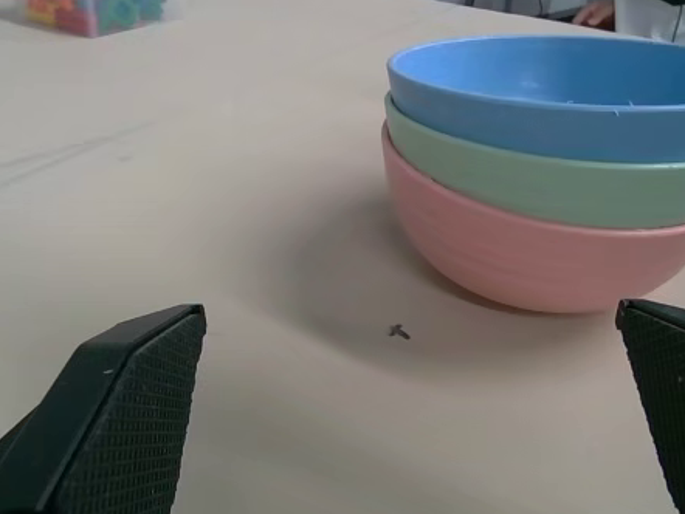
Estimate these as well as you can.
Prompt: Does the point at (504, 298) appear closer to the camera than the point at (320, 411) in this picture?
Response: No.

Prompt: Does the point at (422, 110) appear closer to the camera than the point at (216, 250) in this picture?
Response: Yes.

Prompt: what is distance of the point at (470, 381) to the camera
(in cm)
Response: 20.3 centimeters.

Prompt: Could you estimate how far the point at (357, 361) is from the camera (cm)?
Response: 21.0 centimeters.

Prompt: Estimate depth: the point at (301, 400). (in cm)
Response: 19.4 centimeters.

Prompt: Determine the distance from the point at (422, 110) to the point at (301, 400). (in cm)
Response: 10.1 centimeters.

